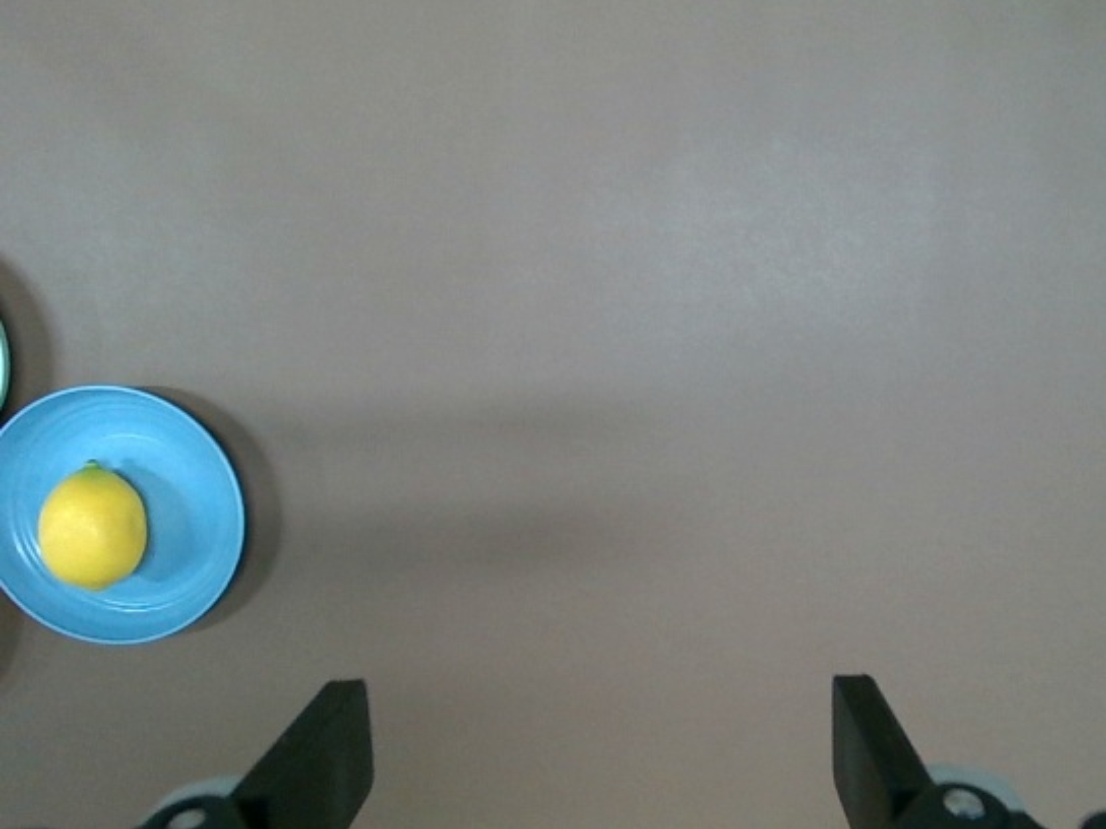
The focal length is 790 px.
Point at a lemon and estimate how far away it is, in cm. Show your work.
Location: (92, 525)
Edges: (54, 491), (133, 570)
Apparent size = sqrt((133 - 54)^2 + (570 - 491)^2) = 112 px
Physical size: about 7.6 cm
Distance from the camera = focal length * physical size / apparent size = 790 * 7.6 / 112 = 53.6 cm
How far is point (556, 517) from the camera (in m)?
0.609
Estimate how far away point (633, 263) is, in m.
0.589
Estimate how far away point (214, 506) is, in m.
0.591
